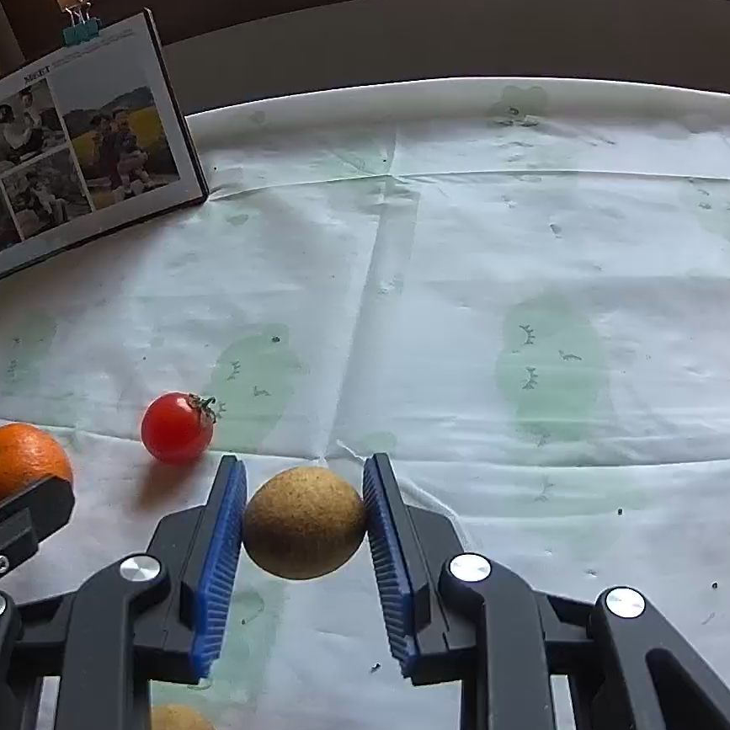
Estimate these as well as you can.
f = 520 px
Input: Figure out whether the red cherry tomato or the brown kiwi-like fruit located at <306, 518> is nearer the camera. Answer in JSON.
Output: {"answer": "brown kiwi-like fruit"}
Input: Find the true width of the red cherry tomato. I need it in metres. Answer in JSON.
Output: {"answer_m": 0.027}
